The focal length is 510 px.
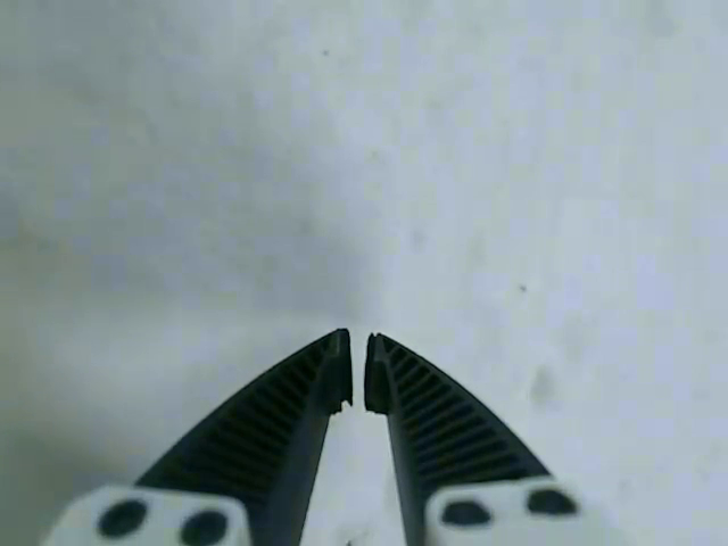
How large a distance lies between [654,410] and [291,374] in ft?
0.350

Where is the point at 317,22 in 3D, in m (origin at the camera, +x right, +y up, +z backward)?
(-0.013, 0.055, -0.112)

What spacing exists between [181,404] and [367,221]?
7.4 cm

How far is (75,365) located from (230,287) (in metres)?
0.048

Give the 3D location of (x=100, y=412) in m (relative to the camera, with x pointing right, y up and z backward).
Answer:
(-0.077, -0.039, -0.143)

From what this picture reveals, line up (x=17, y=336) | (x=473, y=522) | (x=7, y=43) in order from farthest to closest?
(x=17, y=336), (x=7, y=43), (x=473, y=522)

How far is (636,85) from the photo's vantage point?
11.8cm

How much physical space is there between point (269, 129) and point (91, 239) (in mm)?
52

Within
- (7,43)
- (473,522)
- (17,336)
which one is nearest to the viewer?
(473,522)

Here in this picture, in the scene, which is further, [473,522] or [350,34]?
[350,34]

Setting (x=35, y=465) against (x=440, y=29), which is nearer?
(x=440, y=29)

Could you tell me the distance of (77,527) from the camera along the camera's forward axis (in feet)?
0.229

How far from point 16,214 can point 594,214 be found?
14.1 centimetres

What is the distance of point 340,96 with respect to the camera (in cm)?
11.7

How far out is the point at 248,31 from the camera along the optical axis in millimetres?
113

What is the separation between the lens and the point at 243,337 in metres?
0.137

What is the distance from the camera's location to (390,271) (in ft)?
0.432

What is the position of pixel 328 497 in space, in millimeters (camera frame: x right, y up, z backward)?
(-15, -70, -160)

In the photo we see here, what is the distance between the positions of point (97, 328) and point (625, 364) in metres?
0.142

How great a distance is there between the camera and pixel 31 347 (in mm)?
136

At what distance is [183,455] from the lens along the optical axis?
8.8cm

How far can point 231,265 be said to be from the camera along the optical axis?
130 mm

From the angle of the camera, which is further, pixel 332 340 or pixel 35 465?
pixel 35 465
